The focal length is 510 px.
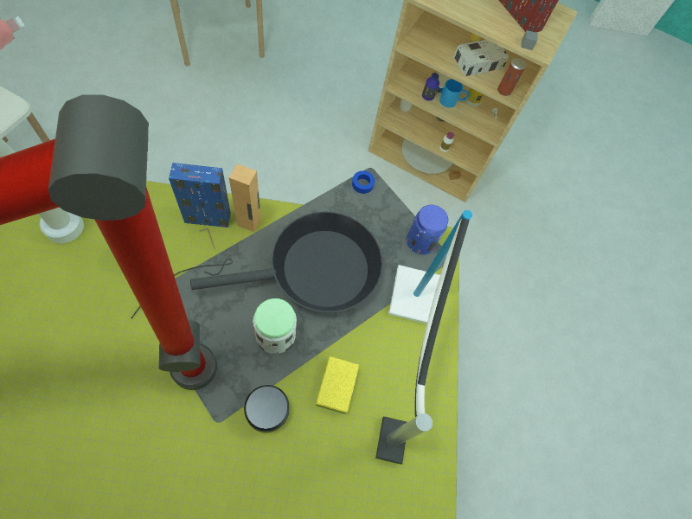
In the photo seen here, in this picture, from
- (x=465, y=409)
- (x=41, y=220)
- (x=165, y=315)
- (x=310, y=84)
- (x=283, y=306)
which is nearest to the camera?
(x=165, y=315)

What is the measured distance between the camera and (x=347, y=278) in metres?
1.119

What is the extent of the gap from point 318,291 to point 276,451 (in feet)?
1.097

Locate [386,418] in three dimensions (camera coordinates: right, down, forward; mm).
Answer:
(79, 310, 989)

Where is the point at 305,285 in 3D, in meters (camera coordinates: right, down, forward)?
(-0.088, 0.056, 1.102)

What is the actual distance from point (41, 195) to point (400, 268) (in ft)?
2.707

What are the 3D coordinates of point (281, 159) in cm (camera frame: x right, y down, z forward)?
(-30.3, -47.0, 238.1)

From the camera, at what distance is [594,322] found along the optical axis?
2.195 metres

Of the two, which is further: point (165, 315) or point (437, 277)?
point (437, 277)

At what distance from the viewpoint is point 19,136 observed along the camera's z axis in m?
2.280

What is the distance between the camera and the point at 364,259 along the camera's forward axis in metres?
1.145

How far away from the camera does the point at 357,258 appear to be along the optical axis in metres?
1.144

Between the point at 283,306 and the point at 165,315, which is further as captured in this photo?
the point at 283,306

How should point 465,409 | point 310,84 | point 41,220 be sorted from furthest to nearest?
point 310,84
point 465,409
point 41,220

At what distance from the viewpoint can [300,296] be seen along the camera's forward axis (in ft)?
3.576

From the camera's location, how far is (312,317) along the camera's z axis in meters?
1.076

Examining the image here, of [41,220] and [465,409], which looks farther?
[465,409]

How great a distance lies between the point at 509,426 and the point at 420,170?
1.185 m

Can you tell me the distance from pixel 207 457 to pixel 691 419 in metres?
2.019

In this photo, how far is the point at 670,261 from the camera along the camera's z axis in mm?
2374

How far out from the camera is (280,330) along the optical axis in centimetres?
93.6

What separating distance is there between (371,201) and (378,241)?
10.8 centimetres

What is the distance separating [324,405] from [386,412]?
0.127 m
